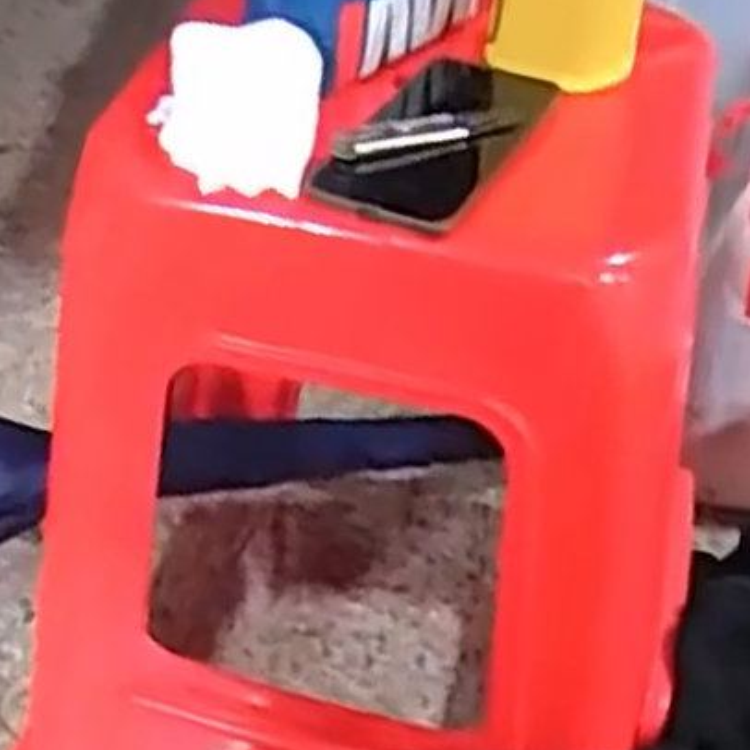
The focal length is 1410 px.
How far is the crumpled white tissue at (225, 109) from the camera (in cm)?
71.3
